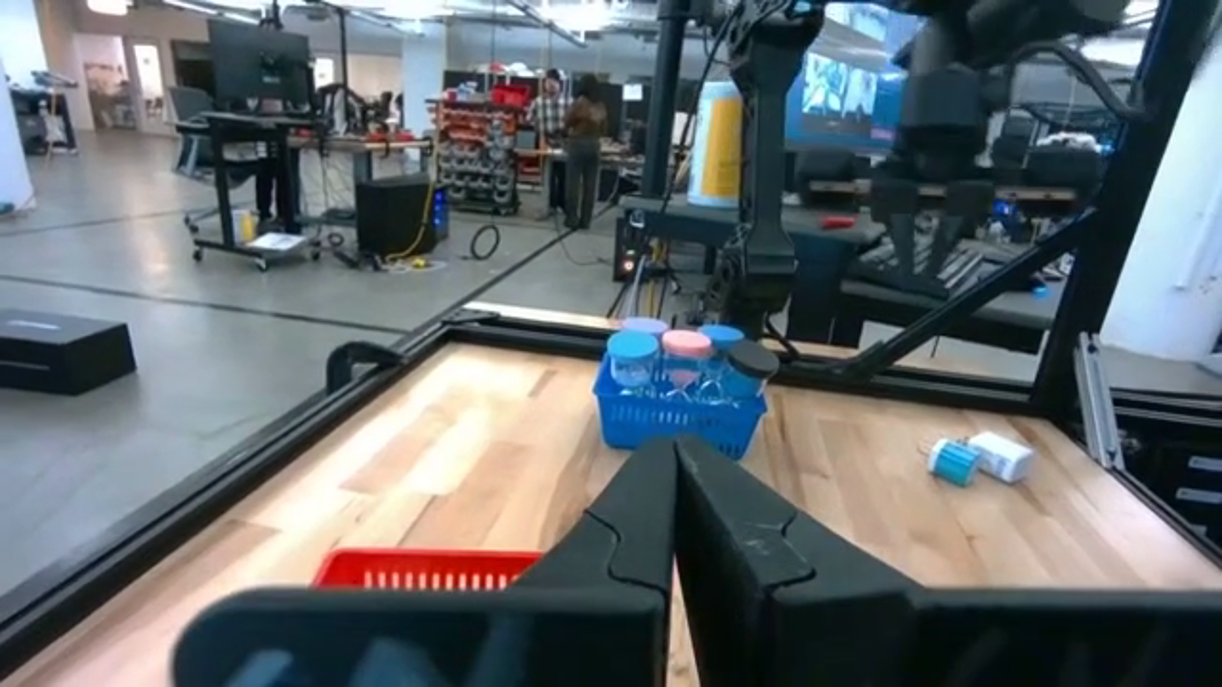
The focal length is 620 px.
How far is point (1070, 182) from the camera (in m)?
0.394
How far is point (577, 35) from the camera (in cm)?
492.7
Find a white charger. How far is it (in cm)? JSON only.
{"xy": [1007, 457], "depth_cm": 55.5}
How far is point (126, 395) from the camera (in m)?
2.279
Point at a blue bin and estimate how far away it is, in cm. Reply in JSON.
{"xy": [638, 418], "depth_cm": 54.7}
